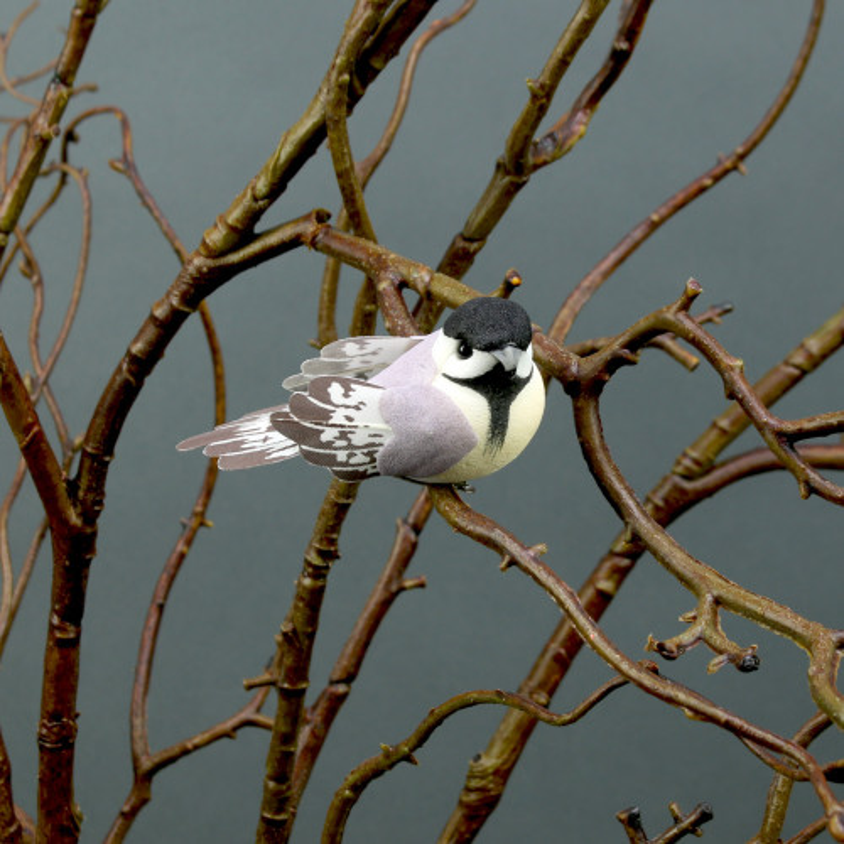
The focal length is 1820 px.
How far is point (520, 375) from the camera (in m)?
0.493
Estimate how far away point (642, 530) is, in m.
0.445
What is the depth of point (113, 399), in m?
0.616
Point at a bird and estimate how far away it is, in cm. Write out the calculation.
Location: (402, 405)
Opposite edges: (179, 449), (541, 375)
Size in the image = √((541 - 179)² + (449 - 375)²) = 369 px
True size ≈ 10.0 cm
Distance from the camera = focal length · true size / size in the image = 1820 · 10.0 / 369 = 49.3 cm
